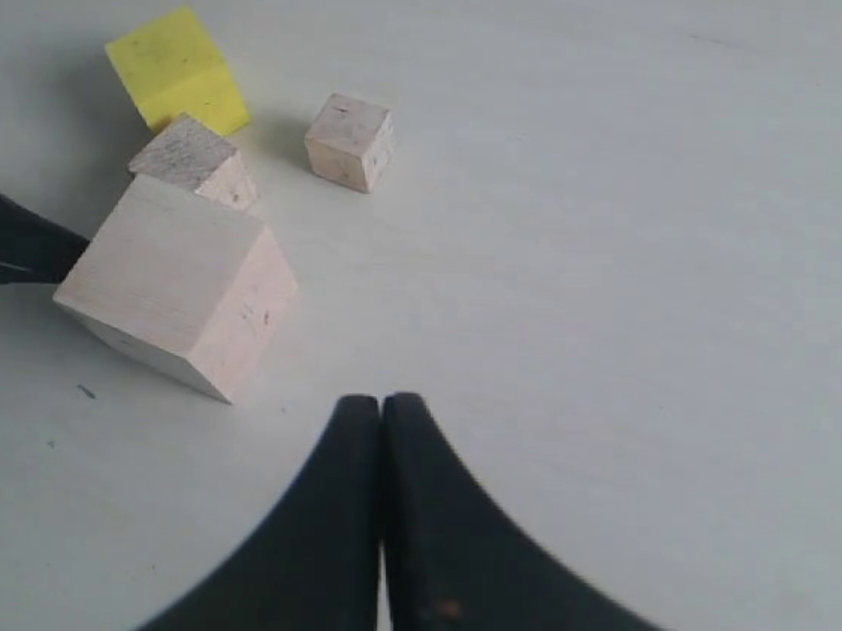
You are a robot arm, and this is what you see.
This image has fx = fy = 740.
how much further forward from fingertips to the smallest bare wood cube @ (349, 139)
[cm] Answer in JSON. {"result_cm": 33.2}
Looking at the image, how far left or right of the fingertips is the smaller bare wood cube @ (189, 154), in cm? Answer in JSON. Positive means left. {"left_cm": 10.3}
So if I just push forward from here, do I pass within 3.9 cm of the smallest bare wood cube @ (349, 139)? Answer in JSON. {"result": true}
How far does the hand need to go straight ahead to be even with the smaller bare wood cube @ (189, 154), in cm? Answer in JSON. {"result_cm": 31.8}
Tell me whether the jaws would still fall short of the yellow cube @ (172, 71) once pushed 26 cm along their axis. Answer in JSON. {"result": true}
